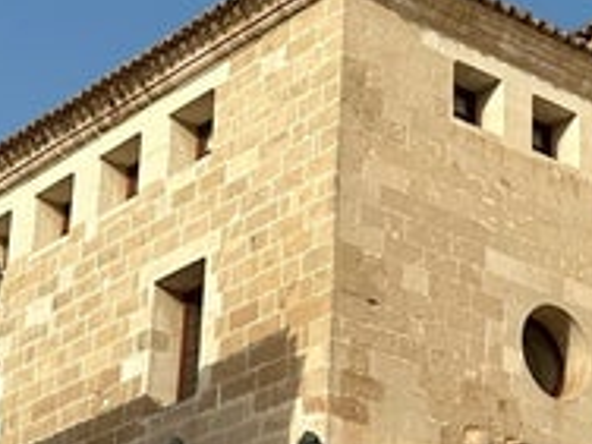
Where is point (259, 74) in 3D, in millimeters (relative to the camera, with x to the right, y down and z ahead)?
(-273, -1132, 15447)

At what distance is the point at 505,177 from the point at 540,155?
47 cm

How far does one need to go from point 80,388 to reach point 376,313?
3.37m

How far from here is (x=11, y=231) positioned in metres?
18.2

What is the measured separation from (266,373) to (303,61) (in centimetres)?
243

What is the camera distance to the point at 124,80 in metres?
16.8

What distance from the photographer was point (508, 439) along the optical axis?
14.3 m

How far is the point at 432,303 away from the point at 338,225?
939mm

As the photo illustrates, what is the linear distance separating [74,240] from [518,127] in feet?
13.2

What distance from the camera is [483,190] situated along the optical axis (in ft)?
49.5

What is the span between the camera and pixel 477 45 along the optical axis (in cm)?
1558

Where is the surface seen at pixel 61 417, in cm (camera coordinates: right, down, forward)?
(-190, 158, 1636)

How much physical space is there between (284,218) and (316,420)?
1841mm

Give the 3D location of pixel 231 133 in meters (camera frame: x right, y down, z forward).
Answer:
(-0.49, -0.68, 15.57)

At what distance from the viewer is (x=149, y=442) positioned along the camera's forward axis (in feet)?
49.6

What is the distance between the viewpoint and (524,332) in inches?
591

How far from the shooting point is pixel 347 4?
581 inches

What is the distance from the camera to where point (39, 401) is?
16.8 m
